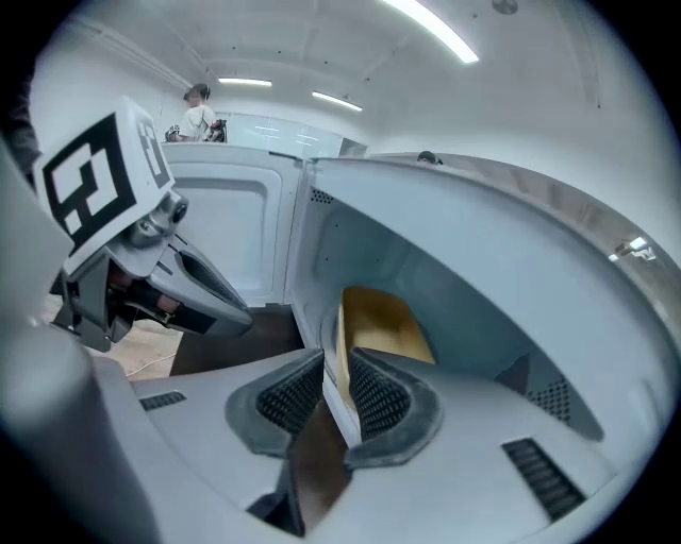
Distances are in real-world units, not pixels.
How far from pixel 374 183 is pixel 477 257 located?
0.072m

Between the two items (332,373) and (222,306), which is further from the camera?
(332,373)

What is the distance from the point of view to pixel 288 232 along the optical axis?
8.62 inches

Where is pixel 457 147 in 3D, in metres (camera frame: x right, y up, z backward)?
(2.046, 2.115, -1.998)

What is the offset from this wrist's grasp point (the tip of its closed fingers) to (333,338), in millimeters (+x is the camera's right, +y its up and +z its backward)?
(0, -48, -117)

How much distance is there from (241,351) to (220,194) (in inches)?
9.01

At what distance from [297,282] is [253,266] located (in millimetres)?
77

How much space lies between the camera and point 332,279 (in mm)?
306

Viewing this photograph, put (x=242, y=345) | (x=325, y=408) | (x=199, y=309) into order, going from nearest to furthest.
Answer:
(x=199, y=309) → (x=325, y=408) → (x=242, y=345)

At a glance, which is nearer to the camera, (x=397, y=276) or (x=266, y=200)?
(x=266, y=200)

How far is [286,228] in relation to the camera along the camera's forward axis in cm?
21.5

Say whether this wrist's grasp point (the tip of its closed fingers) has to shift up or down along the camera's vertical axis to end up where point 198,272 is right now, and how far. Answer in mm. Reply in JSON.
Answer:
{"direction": "up", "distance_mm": 50}

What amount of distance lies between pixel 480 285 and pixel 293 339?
0.882ft

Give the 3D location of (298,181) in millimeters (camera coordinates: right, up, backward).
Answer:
(-50, 110, -182)

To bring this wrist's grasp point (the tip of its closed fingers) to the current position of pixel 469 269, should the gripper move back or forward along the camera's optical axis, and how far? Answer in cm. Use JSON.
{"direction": "back", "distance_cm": 5.8}

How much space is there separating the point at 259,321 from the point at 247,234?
157 millimetres

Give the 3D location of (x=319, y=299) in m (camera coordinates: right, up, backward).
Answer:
(-0.033, -0.052, -0.275)

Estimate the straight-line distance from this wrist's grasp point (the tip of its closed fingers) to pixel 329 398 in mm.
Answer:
120

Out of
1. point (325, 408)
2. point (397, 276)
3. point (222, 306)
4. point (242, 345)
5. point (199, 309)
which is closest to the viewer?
point (199, 309)

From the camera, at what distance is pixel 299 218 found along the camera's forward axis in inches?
8.37

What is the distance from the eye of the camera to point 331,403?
0.522ft

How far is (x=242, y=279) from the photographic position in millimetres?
238

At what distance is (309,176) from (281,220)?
6.8 centimetres

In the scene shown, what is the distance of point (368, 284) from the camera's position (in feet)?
1.144

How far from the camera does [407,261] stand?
0.357m

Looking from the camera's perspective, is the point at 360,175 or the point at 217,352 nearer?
the point at 360,175

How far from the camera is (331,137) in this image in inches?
158.43
